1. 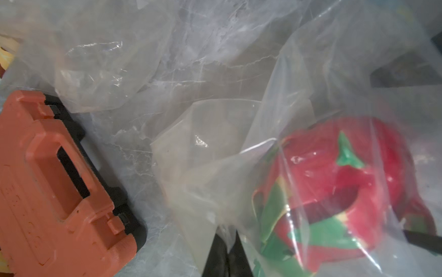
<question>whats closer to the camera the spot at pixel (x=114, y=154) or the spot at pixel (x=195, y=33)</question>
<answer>spot at pixel (x=195, y=33)</answer>
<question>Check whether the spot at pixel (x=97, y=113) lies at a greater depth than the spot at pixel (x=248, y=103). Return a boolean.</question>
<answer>True</answer>
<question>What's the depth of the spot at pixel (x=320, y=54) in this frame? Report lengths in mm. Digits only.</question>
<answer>180</answer>
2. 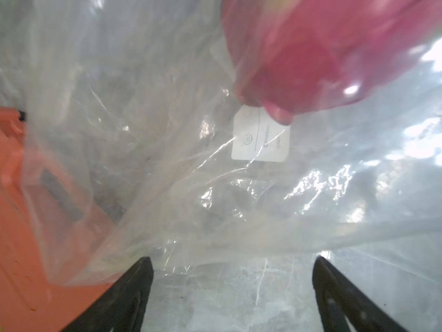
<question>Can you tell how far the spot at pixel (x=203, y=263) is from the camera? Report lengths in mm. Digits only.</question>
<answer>216</answer>
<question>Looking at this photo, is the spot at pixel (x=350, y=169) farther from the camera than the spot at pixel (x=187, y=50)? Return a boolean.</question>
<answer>False</answer>
